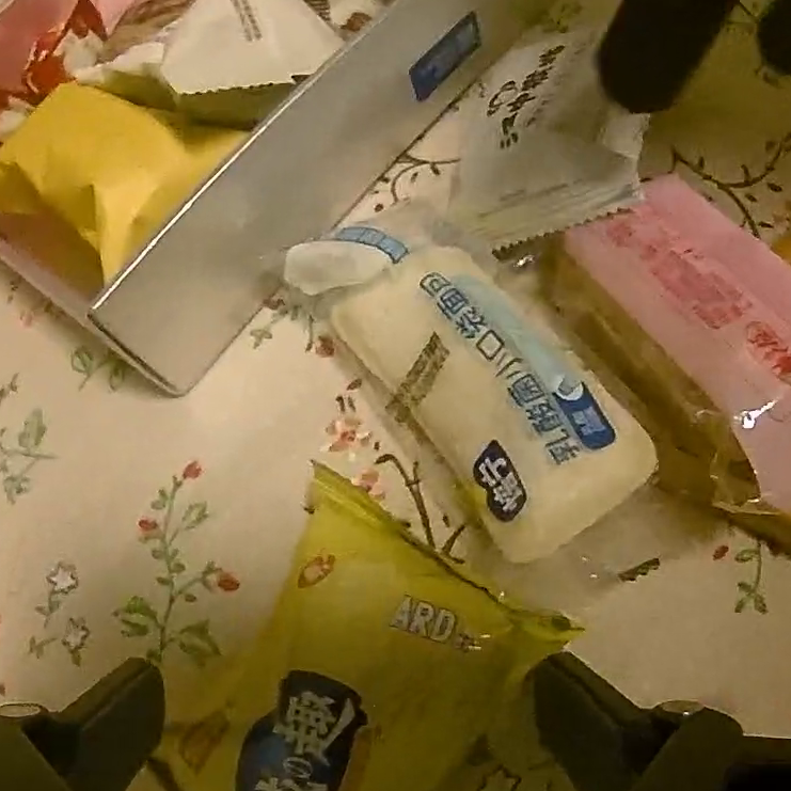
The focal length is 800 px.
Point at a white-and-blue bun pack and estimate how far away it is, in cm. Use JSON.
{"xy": [501, 405], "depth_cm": 16.1}
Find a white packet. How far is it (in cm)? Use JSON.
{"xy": [538, 142], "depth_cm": 17.5}
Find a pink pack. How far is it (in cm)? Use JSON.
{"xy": [724, 318], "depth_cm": 14.0}
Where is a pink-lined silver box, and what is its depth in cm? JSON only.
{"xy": [351, 95], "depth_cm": 19.5}
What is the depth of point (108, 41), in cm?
26.6
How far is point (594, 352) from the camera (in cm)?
17.3
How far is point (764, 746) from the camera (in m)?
0.084
